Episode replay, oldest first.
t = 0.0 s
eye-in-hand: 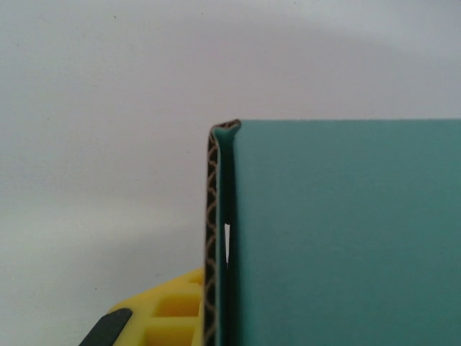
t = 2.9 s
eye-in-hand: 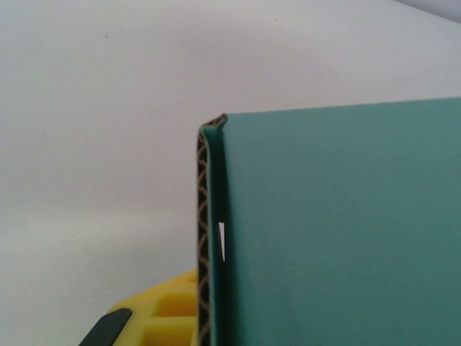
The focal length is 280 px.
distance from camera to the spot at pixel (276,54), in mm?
about 318 mm
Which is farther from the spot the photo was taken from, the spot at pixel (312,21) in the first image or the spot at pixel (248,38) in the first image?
the spot at pixel (312,21) in the first image
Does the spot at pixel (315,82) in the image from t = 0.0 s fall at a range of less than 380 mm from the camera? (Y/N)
Y
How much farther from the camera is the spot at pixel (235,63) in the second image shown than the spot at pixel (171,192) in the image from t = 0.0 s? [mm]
79 mm
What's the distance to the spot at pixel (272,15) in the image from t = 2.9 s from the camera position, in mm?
about 337 mm
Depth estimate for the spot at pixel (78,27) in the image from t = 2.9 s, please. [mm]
about 235 mm
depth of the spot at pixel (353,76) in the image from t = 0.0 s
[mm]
about 324 mm
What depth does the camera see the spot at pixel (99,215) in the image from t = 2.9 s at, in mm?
about 199 mm
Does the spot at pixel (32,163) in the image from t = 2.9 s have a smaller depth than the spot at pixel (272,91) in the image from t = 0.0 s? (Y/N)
Y
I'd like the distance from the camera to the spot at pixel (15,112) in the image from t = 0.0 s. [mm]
about 185 mm
